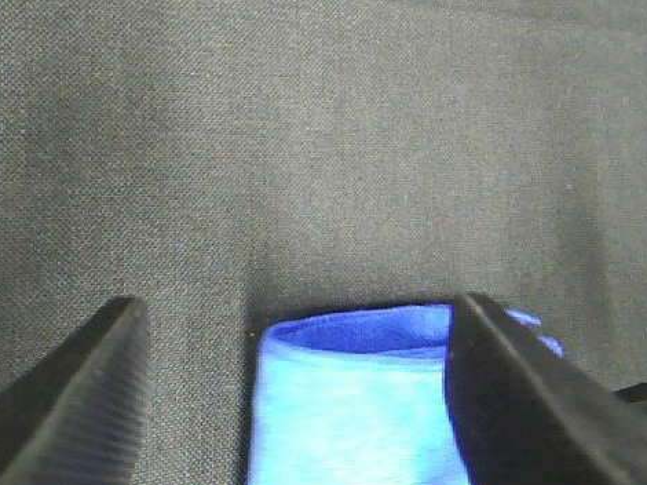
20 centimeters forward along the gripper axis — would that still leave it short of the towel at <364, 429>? Nope
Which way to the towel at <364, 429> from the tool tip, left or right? Going by the photo, right.
